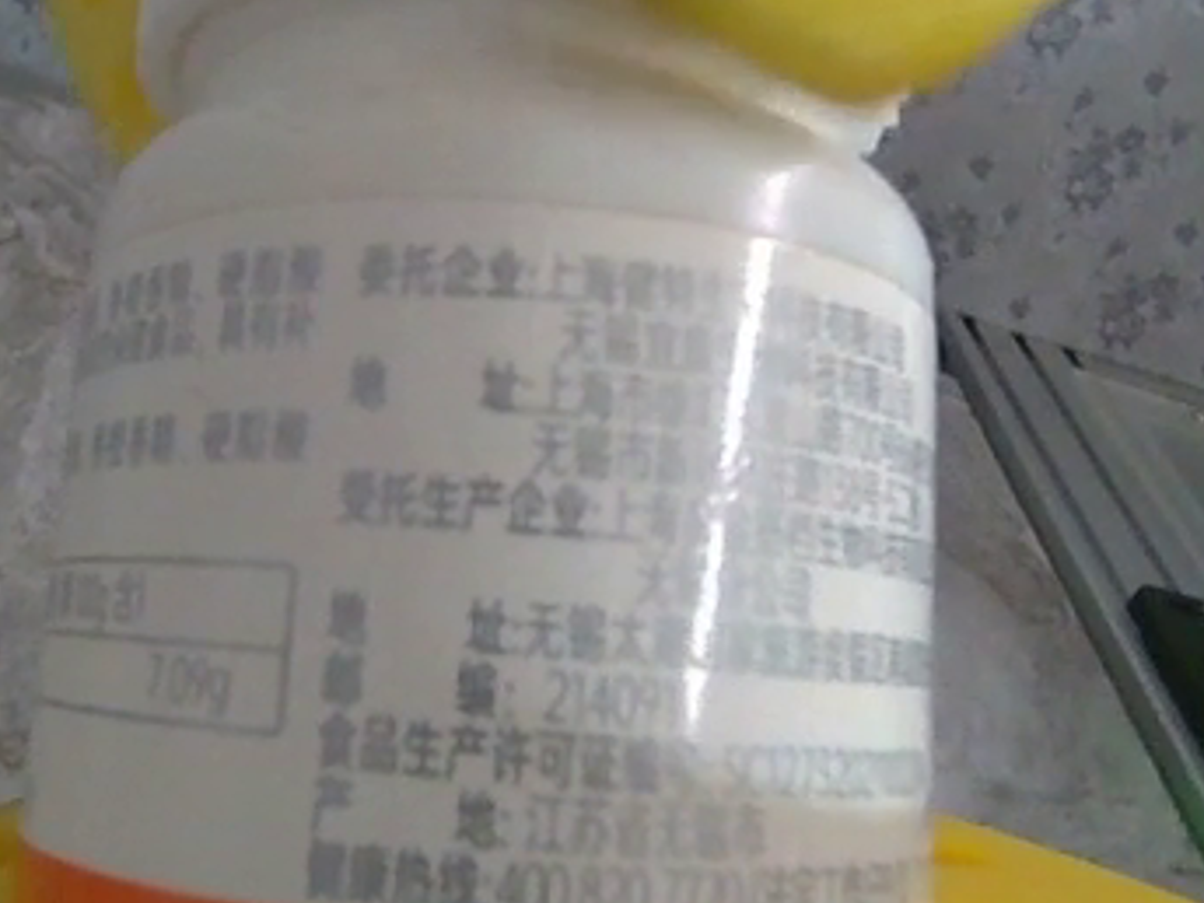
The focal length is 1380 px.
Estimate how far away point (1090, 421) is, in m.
0.662
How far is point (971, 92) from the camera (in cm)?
66.0
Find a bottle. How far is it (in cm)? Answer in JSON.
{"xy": [477, 827], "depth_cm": 5.0}
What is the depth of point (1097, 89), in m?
0.654
